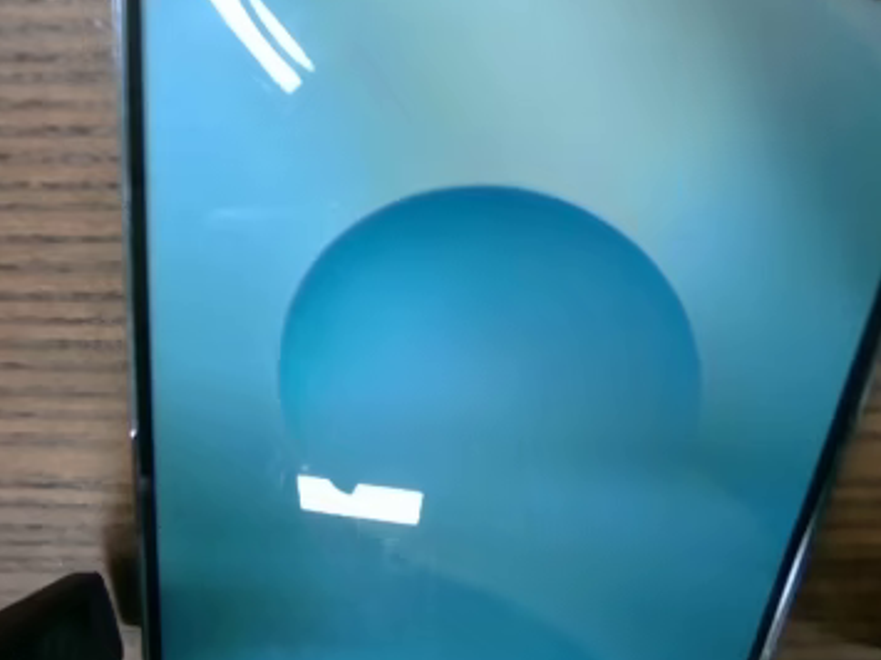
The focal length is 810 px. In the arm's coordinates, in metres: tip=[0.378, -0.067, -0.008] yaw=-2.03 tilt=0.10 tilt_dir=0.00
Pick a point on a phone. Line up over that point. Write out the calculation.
Phone: pixel (467, 380)
Spot straight below the gripper: (512, 617)
Offset right in the image ≈ -0.005 m
Offset up in the image ≈ 0.032 m
Image right, in the arm's axes = (cos(yaw), sin(yaw)) = (cos(-2.03), sin(-2.03)) = (-0.443, -0.896)
Image up, in the arm's axes = (-sin(yaw), cos(yaw)) = (0.896, -0.443)
Move = offset right × image right + offset up × image up = -0.005 × (-0.443, -0.896) + 0.032 × (0.896, -0.443) = (0.031, -0.010) m
New position = tip + move = (0.378, -0.067) + (0.031, -0.010) = (0.409, -0.077) m
Length of the move = √(0.031² + (-0.010)²) = 0.033 m
Already lined up (within 0.02 m)? 0.033 ≥ 0.02, so no
